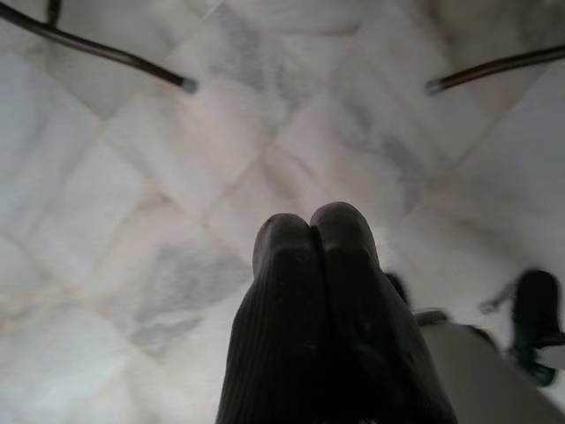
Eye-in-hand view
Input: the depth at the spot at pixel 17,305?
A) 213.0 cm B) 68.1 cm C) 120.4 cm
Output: B)
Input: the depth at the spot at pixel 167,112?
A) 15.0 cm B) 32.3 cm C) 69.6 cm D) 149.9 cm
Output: C)
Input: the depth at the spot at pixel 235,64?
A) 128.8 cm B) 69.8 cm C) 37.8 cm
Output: B)
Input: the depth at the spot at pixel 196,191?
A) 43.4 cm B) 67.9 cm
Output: B)
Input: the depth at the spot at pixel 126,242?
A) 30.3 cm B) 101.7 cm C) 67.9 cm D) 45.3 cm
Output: C)
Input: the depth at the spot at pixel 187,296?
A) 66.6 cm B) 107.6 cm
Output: A)
